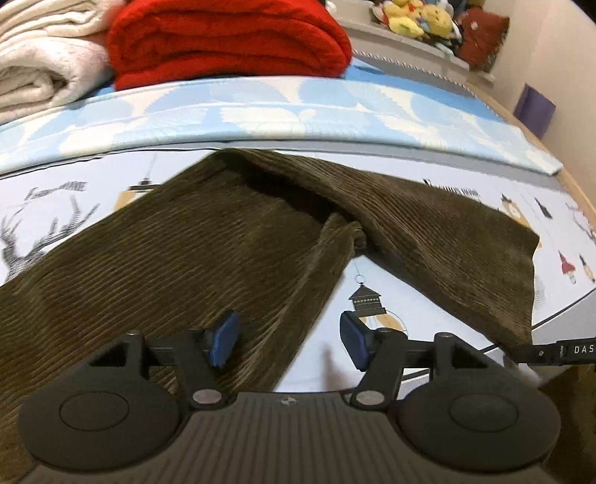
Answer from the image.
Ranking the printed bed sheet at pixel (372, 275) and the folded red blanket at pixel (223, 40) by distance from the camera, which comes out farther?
That would be the folded red blanket.
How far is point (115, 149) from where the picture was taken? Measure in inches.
It's about 13.0 inches away.
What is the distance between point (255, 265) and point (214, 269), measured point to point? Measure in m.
Just about 0.034 metres.
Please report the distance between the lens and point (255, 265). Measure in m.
Looks like 0.225 metres.
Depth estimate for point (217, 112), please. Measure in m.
Close to 0.387 metres.
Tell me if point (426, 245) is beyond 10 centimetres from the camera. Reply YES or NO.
YES
